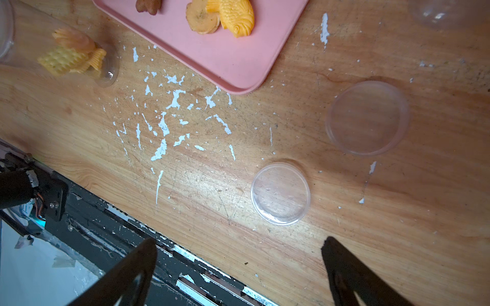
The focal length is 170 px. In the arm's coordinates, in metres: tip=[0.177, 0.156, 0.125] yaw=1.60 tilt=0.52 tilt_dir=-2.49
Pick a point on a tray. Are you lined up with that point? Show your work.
Tray: pixel (233, 62)
Going straight down, the gripper lands at: (271, 190)
Offset right in the image ≈ -0.046 m
Offset up in the image ≈ 0.143 m
Image right, in the arm's axes = (cos(yaw), sin(yaw)) = (cos(1.60), sin(1.60)) = (-0.029, 1.000)
Image up, in the arm's axes = (-sin(yaw), cos(yaw)) = (-1.000, -0.029)
Move = offset right * image right + offset up * image up = -0.046 * (-0.029, 1.000) + 0.143 * (-1.000, -0.029) = (-0.142, -0.050) m
Goal = tip + move = (0.177, 0.156) + (-0.142, -0.050) = (0.035, 0.106) m
Distance to move = sqrt((-0.142)^2 + (-0.050)^2) = 0.151 m
Lined up (within 0.02 m)? 0.151 >= 0.02, so no
